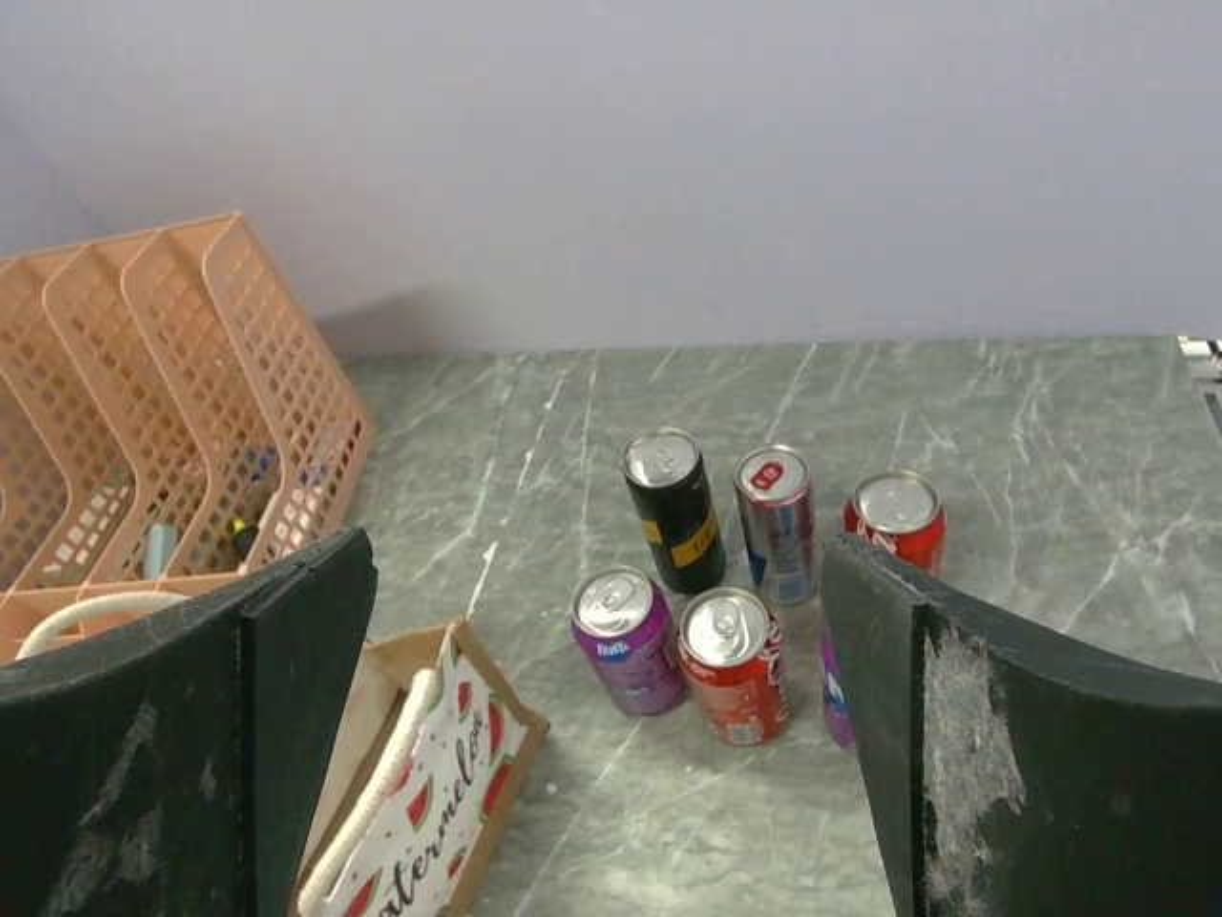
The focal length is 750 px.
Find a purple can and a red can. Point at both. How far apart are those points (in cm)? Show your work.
Purple can: at (621, 616), depth ≈ 47.7 cm
Red can: at (732, 663), depth ≈ 43.9 cm
Difference across the image ≈ 6.8 cm
Depth difference = 47.7 − 43.9 = 3.8 cm
Straight-line distance = √(difference across the image² + depth difference²) = √(6.8² + 3.8²) = 7.8 cm
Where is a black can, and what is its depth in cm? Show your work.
Position in the image: (663, 463)
Opposite edges: (642, 523), (711, 500)
Size in pixels = √((711 − 642)² + (523 − 500)²) = 73 px
Actual size ≈ 5.2 cm
Distance = focal length × actual size / size in pixels = 750 × 5.2 / 73 = 53.4 cm
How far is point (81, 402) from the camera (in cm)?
78.7
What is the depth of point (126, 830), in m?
0.07
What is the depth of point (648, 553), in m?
0.65
